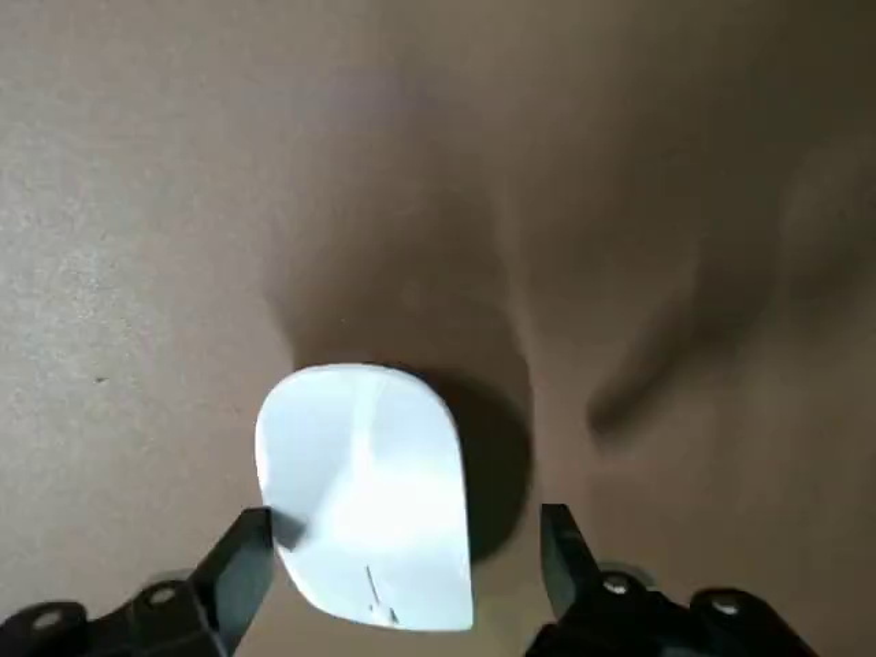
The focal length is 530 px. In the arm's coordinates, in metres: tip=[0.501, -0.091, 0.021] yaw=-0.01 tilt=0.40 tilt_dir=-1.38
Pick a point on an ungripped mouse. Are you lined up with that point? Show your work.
Ungripped mouse: at (364, 471)
Where the gripper would land: (410, 516)
Gap right in the picture ~ -0.012 m
Gap up in the picture ~ 0.024 m
Picture right, in the arm's axes = (cos(yaw), sin(yaw)) = (cos(-0.01), sin(-0.01)) = (1.000, -0.010)
Picture up, in the arm's axes = (-sin(yaw), cos(yaw)) = (0.010, 1.000)
Move = gap right * picture right + gap up * picture up = -0.012 * (1.000, -0.010) + 0.024 * (0.010, 1.000) = (-0.012, 0.024) m
Goal = tip + move = (0.501, -0.091) + (-0.012, 0.024) = (0.489, -0.067) m
Distance to move = sqrt((-0.012)**2 + 0.024**2) = 0.027 m
Lined up (within 0.02 m)? 0.027 >= 0.02, so no
